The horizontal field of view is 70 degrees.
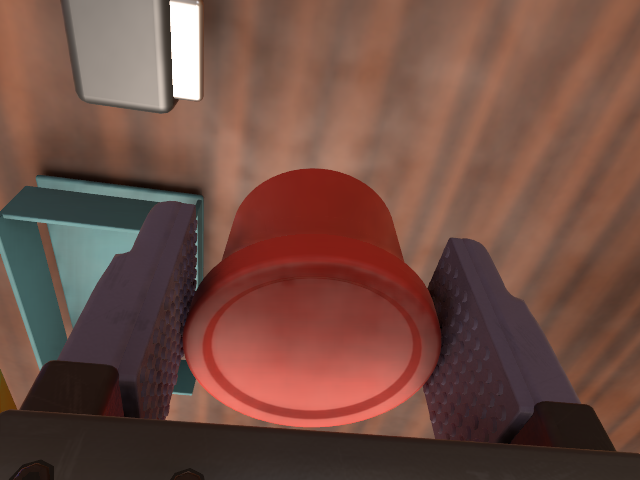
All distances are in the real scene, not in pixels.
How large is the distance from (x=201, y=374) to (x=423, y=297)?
0.197ft

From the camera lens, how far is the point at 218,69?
247 millimetres

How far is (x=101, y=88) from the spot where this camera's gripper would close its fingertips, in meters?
0.15

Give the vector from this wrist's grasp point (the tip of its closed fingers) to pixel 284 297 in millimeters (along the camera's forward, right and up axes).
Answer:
(-26, -7, -4)

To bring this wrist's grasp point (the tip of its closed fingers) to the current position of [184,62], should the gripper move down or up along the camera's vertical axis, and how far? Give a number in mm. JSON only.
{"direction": "up", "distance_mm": 89}

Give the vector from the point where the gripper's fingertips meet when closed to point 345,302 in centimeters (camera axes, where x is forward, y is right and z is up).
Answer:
(-2.5, 0.7, -0.5)

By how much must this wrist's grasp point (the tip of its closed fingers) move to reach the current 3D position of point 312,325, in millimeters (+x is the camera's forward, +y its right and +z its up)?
(-21, 0, -11)

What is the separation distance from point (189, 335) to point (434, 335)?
0.06m

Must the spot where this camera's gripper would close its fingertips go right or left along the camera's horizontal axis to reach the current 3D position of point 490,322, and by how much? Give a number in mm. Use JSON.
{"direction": "right", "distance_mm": 38}

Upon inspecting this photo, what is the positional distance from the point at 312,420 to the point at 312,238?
60mm

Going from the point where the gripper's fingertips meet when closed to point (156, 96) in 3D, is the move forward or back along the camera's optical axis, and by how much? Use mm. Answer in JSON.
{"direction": "forward", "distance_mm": 79}

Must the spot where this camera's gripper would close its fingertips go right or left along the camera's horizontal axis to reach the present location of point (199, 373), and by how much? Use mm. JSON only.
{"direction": "left", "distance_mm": 30}

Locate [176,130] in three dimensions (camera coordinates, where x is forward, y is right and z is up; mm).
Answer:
(268, -84, 64)

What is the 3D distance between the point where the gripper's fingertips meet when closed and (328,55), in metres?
0.15

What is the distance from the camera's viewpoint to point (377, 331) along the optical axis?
112mm

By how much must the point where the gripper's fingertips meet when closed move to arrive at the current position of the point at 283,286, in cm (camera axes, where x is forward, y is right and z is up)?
(-2.8, -0.7, -0.1)

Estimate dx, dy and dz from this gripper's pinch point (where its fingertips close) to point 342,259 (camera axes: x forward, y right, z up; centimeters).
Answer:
(-3.4, 0.6, 0.5)

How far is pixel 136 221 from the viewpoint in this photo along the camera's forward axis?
0.26 meters

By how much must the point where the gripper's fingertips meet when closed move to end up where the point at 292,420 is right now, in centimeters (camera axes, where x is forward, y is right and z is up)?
(0.0, -0.6, -4.2)

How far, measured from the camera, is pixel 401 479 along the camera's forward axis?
6.2cm
